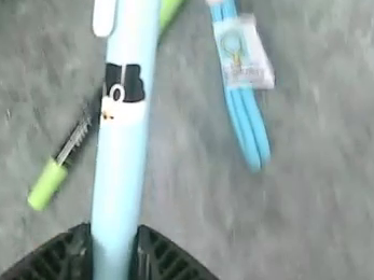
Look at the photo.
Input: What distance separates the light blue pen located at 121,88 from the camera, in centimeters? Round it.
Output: 12 centimeters.
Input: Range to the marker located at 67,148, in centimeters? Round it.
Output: 24 centimeters.
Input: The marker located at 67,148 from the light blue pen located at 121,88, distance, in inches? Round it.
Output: 5 inches.
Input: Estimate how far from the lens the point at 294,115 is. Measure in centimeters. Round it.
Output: 27 centimeters.
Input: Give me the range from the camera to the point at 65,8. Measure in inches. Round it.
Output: 9 inches.
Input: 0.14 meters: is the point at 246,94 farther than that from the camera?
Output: Yes.
